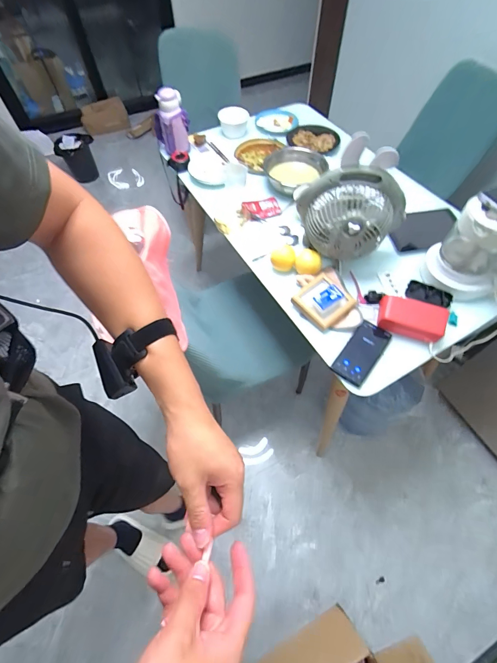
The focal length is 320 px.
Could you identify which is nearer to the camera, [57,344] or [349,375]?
[349,375]

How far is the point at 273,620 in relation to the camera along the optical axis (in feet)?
3.458

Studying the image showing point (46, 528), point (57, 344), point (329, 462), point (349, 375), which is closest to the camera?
point (46, 528)

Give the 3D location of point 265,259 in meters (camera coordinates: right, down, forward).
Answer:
(0.050, -0.209, 0.926)

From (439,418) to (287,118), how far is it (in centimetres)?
142.0

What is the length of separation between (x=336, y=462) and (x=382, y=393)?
47.1cm

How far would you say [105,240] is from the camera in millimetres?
345

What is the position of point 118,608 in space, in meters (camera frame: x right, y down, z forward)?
(-0.449, 0.957, 1.096)

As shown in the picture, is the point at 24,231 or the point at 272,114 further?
the point at 272,114

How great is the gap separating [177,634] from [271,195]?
1.082 m

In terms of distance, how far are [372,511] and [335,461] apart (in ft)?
0.712

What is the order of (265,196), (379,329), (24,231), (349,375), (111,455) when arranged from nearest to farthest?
(24,231) < (111,455) < (349,375) < (379,329) < (265,196)

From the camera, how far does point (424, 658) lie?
73.6 cm

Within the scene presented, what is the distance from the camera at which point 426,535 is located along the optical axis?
116.6 cm

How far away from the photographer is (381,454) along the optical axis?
1.341m

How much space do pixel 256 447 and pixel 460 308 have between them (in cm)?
94.5

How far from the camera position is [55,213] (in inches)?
13.13

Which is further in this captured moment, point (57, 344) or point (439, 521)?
point (57, 344)

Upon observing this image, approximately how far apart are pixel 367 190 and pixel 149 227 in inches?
20.61

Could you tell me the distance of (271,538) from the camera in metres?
1.187

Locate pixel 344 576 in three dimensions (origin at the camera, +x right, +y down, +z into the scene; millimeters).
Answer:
(344, 876, 1136)

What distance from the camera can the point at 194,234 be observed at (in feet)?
6.370

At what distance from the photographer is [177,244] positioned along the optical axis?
77.78 inches
